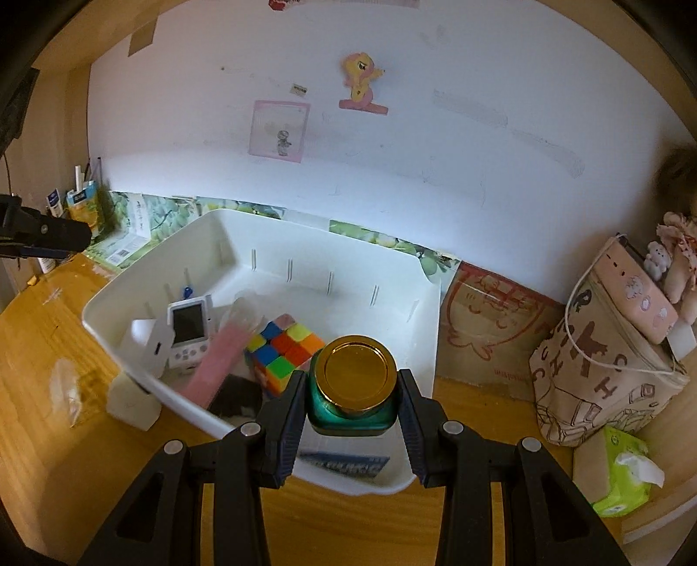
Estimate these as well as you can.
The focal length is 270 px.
I want to know how far the spot at pixel (x=248, y=409) is from the camera. (Unit: cm) Answer in a sentence.
The range from the camera to the spot at pixel (x=248, y=409) is 20.7 centimetres.

How much more distant from the viewpoint is the spot at pixel (x=551, y=135) than the spot at pixel (x=204, y=480)? (Unit: cm) Answer in a sentence.
Relative to the spot at pixel (x=204, y=480), the spot at pixel (x=551, y=135) is further back by 11.0 centimetres.

Which is farther from the spot the photo was taken from, the spot at pixel (x=248, y=179) or the spot at pixel (x=479, y=194)? Answer in a sentence.
Measured from the camera, the farther of the spot at pixel (x=248, y=179) and the spot at pixel (x=479, y=194) is the spot at pixel (x=248, y=179).

depth of the spot at pixel (x=219, y=163)
(Unit: cm) Answer in a sentence.
From the lens, the spot at pixel (x=219, y=163) is about 28.7 centimetres away.

Quick check: how far is the spot at pixel (x=204, y=480) from the spot at pixel (x=519, y=503)? (Unit: cm) Answer in a sentence.
The actual distance between the spot at pixel (x=204, y=480) and the spot at pixel (x=519, y=503) is close to 9.0 centimetres.

Would you say the spot at pixel (x=519, y=503) sits under 9 centimetres away from the camera? Yes or no?
yes

dist the spot at pixel (x=248, y=179) to the spot at pixel (x=551, y=135)? (Unit: cm) Answer in a sentence.
Between the spot at pixel (x=248, y=179) and the spot at pixel (x=551, y=135), the distance is 35.1 centimetres.

